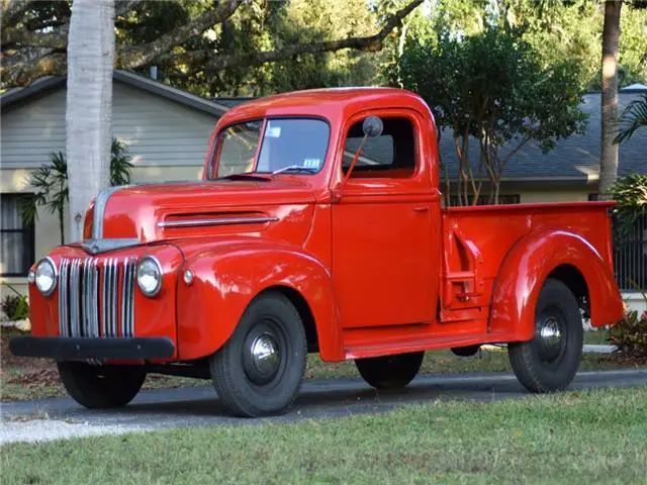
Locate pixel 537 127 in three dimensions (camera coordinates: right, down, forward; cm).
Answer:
(441, -237, 2811)

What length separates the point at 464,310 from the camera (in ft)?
39.2

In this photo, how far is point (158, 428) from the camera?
31.6 ft

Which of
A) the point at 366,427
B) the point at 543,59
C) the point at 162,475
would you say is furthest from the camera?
the point at 543,59

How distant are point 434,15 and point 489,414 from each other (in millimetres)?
39167

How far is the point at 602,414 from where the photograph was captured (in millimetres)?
9484

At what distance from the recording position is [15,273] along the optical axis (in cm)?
2778

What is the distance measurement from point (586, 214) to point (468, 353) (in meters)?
1.74

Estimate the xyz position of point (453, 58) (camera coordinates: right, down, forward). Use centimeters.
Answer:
(259, -368, 2719)

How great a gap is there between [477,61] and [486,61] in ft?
0.64

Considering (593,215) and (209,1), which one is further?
(209,1)

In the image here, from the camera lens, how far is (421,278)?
38.0 ft

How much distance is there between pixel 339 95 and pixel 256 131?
0.78m

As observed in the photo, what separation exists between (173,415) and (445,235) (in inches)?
113

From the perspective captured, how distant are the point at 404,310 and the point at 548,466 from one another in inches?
163

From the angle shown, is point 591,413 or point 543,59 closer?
point 591,413

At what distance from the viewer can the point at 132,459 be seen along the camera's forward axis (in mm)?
7840

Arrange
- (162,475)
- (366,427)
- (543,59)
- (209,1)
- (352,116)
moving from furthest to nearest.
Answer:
(543,59), (209,1), (352,116), (366,427), (162,475)

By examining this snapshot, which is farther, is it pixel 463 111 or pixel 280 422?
pixel 463 111

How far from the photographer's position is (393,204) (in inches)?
447

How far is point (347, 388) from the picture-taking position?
45.7 ft

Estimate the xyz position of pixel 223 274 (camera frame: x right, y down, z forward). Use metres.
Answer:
(-0.71, 0.23, 9.79)

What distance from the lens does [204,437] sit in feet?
28.7
